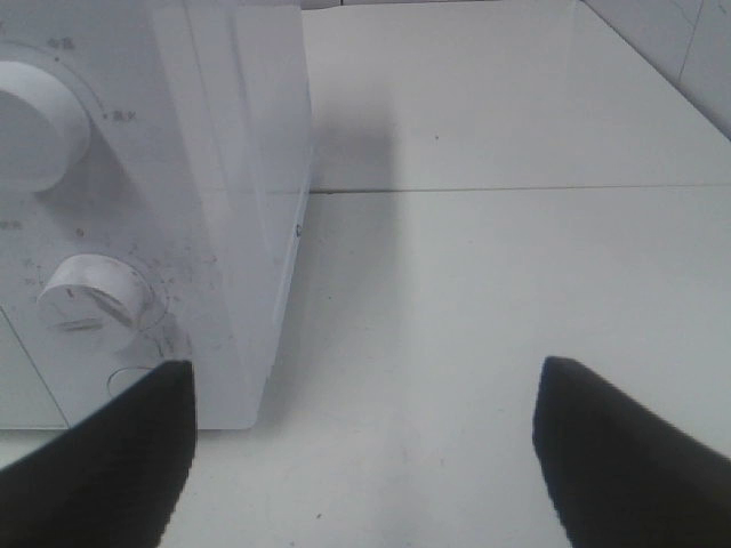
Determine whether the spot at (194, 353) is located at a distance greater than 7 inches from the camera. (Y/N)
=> Y
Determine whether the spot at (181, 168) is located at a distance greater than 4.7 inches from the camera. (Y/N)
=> Y
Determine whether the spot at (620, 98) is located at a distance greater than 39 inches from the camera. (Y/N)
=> N
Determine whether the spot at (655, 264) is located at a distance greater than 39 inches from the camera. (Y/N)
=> N
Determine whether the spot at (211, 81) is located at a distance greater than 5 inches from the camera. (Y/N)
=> Y
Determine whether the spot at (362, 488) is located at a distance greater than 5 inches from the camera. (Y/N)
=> Y
